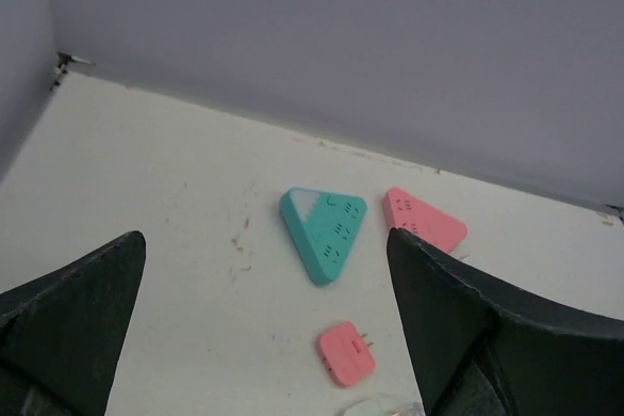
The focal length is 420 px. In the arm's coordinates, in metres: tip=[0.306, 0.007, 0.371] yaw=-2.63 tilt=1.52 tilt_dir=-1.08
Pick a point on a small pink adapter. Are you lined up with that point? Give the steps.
Small pink adapter: at (343, 350)
Spot straight below the gripper: (173, 404)
Gap right in the picture: about 0.187 m
Gap up in the picture: about 0.062 m
Picture right, in the arm's axes = (cos(yaw), sin(yaw)) = (cos(-2.63), sin(-2.63)) = (-0.872, -0.490)
Picture up, in the arm's axes = (-sin(yaw), cos(yaw)) = (0.490, -0.872)
Move = gap right * picture right + gap up * picture up = 0.187 * (-0.872, -0.490) + 0.062 * (0.490, -0.872) = (-0.133, -0.146) m
New position = tip + move = (0.306, 0.007) + (-0.133, -0.146) = (0.173, -0.139) m
Distance to move = sqrt((-0.133)^2 + (-0.146)^2) = 0.197 m
Lined up (within 0.02 m)? 0.197 >= 0.02, so no
